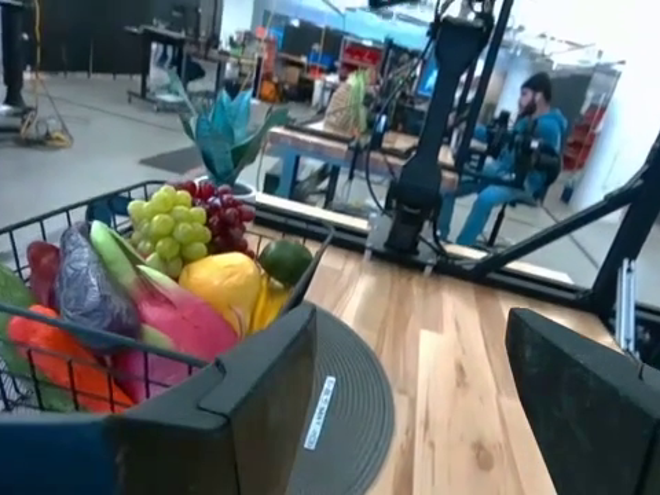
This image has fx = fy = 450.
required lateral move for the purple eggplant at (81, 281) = left
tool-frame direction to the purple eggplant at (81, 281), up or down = down
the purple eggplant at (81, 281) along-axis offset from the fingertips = 0.159m
